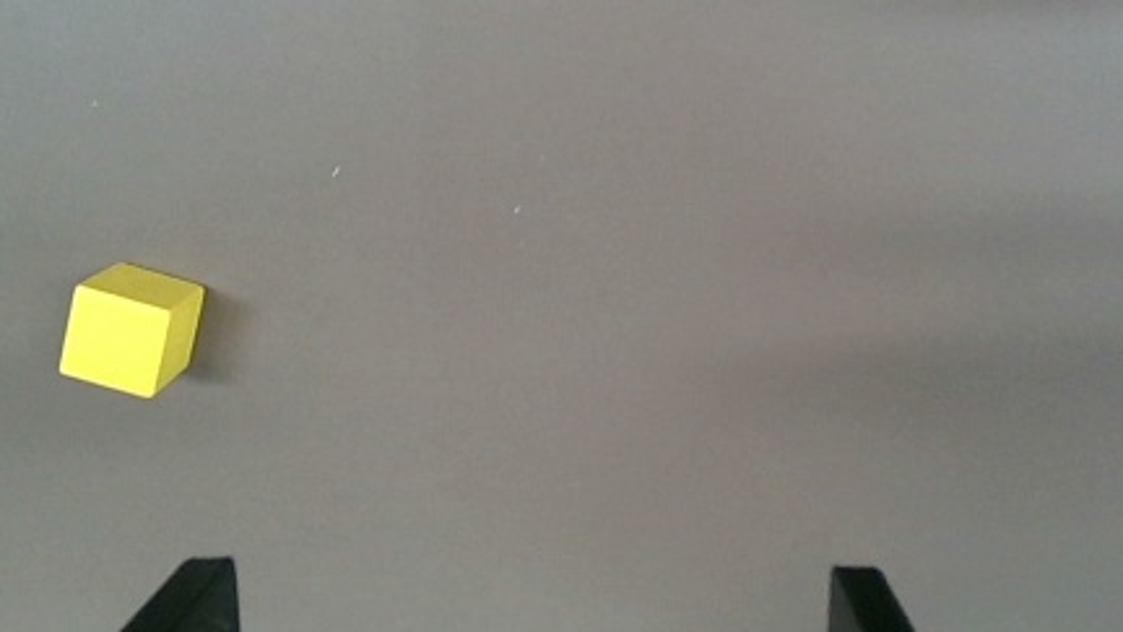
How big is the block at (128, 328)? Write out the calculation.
Physical size ≈ 6.1 cm
Edge pixels: (71, 313), (191, 346)
Size in the image = √((191 - 71)² + (346 - 313)²) = 124 px
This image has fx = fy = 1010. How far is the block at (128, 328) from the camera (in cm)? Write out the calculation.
Depth = focal length × physical size / size in the image = 1010 × 6.1 / 124 = 49.7 cm
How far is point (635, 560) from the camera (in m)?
0.588
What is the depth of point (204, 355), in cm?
55.8
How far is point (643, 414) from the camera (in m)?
0.568
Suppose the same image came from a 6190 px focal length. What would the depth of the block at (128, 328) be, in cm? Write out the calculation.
Depth = focal length × physical size / size in the image = 6190 × 6.1 / 124 = 304.5 cm
